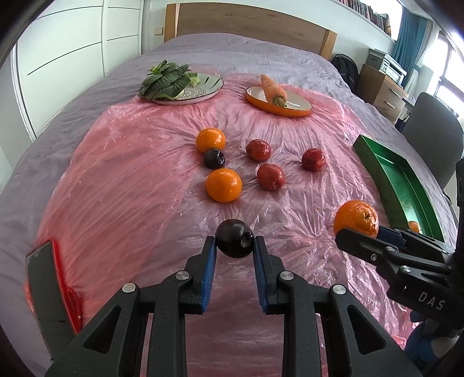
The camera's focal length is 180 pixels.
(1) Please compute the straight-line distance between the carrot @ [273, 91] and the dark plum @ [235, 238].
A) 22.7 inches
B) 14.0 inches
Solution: B
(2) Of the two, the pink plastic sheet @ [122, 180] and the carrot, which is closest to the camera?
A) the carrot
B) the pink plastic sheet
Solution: B
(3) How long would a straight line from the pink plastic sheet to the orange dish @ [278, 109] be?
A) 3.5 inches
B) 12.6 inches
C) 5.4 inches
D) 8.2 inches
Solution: B
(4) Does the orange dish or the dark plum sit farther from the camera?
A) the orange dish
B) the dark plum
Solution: A
